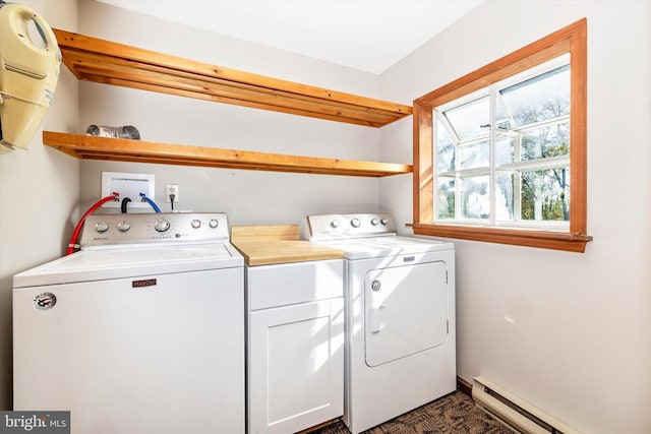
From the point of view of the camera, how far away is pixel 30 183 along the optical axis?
45.6 inches

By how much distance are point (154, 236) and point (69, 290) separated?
2.04ft

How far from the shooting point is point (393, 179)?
2.45 meters

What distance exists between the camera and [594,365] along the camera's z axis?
4.07ft

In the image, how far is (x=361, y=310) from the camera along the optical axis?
1469 millimetres

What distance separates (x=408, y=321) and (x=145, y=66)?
2013 mm

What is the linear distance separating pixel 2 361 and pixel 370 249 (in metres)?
1.61

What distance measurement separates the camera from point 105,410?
1.05 meters

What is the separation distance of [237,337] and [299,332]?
295 mm

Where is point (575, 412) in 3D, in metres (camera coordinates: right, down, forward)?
(1.18, 0.92, 1.30)

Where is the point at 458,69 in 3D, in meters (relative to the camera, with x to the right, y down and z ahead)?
(0.89, -0.99, 1.84)

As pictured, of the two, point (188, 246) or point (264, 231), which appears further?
point (264, 231)

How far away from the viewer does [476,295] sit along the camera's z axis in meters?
1.75

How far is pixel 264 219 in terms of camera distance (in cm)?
214

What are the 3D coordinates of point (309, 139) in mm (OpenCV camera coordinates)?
(-133, -655, 2330)

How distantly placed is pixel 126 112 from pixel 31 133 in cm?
98

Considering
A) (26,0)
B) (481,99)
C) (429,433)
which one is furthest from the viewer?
(481,99)

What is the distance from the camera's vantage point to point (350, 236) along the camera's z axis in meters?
2.12

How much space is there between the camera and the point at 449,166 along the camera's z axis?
2.17 metres

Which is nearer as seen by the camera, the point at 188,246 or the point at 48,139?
the point at 48,139

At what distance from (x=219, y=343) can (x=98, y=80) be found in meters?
1.72

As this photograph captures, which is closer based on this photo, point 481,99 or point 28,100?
point 28,100

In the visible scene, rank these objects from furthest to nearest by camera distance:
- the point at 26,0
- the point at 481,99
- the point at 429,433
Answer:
the point at 481,99
the point at 429,433
the point at 26,0
